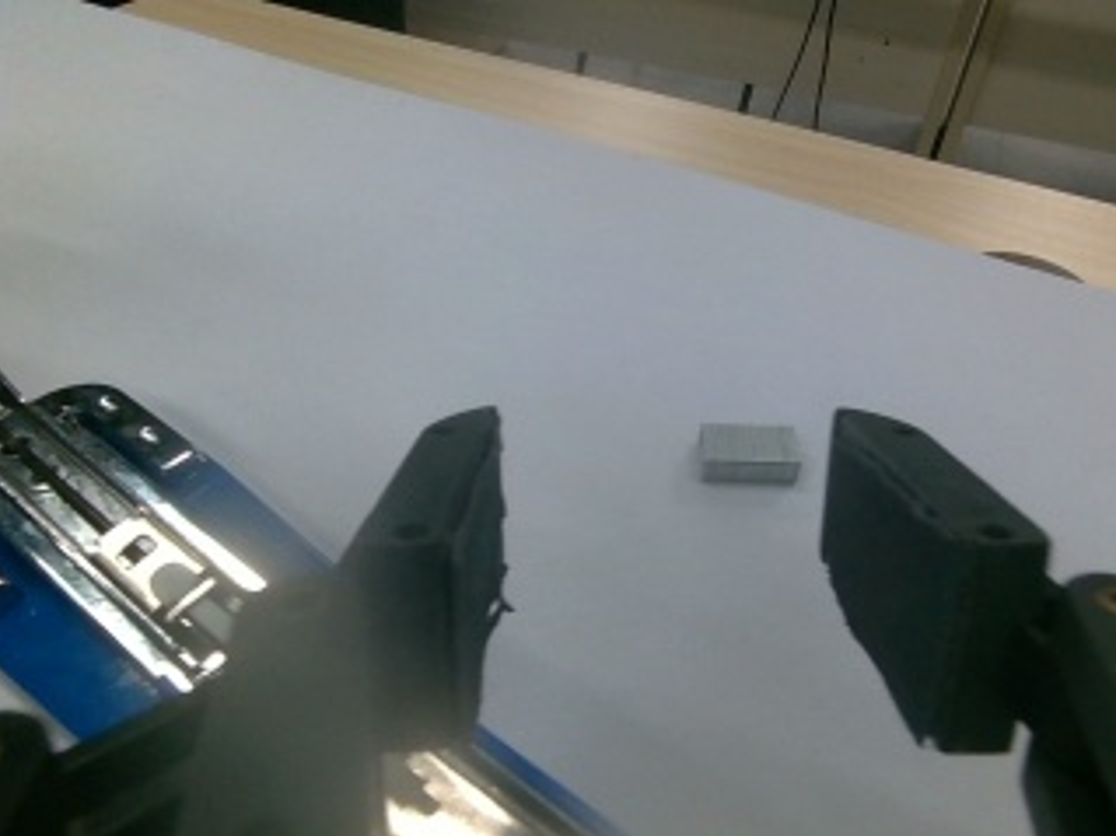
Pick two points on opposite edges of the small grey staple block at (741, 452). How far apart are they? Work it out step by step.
Actual size ~ 2.4 cm
Edge pixels: (701, 452), (799, 452)
Size in the image = 799 - 701 = 98 px
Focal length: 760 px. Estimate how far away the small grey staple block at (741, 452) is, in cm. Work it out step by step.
Distance from the camera = focal length * actual size / size in the image = 760 * 2.4 / 98 = 18.6 cm
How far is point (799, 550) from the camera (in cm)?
17.7
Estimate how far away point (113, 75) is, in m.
0.357
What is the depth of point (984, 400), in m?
0.211
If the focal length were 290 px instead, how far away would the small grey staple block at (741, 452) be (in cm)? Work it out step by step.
Distance from the camera = focal length * actual size / size in the image = 290 * 2.4 / 98 = 7.1 cm
